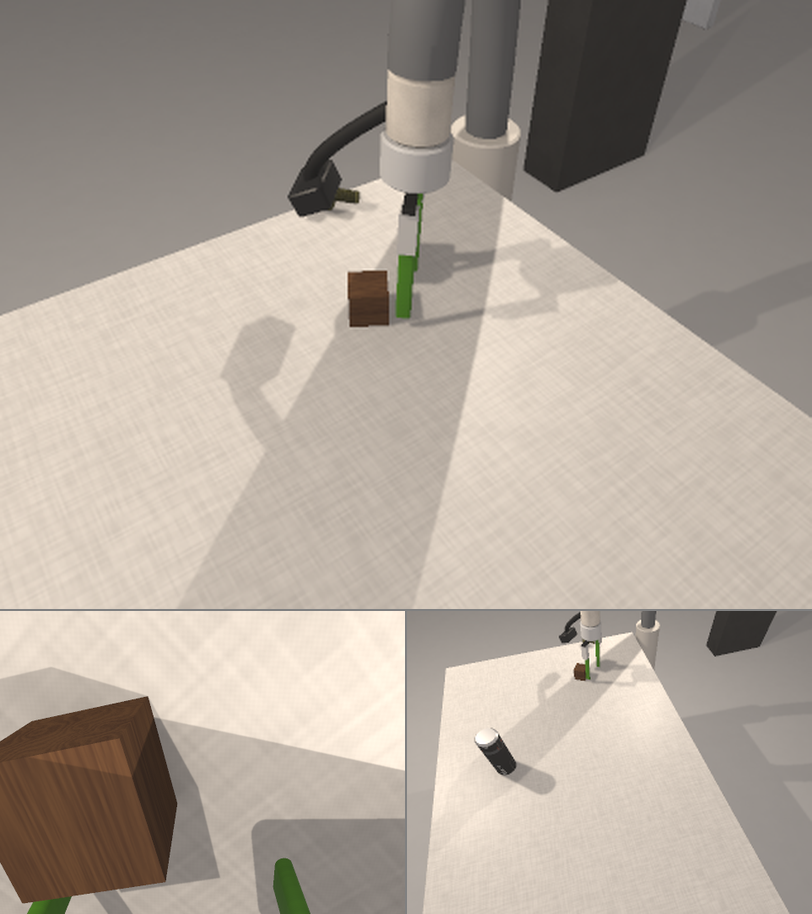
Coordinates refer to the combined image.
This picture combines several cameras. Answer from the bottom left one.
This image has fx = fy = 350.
Query: Let me know the depth of pixel [367, 816].
Result: around 119 mm
Query: How far away does pixel [263, 752] sit from the point where this was shot?
Result: around 111 mm
Query: The cube at [77, 802] — depth?
Result: around 76 mm
Query: How long would a straight line from pixel [25, 636] to the cube at [77, 802] be?
Result: around 54 mm
Query: Is pixel [254, 887] nearer to the camera than pixel [25, 636], or the other way round?
Result: pixel [25, 636]
Query: Estimate how far from the lens pixel [393, 837] is.
Result: around 122 mm
Query: Need the closer of pixel [141, 848] and pixel [379, 882] to the camera.
Result: pixel [141, 848]
Query: distance pixel [141, 848] and pixel [367, 816]
Result: around 79 mm
